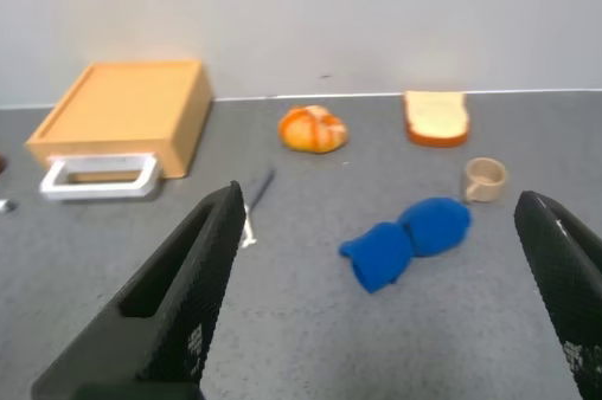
Estimate the physical length of the handle at (57, 189) from the picture.
(A) 15cm (B) 7cm (C) 32cm
Answer: A
Let me know whether the blue cloth at (380, 252) exceeds 5cm in width.
(A) No (B) Yes
Answer: B
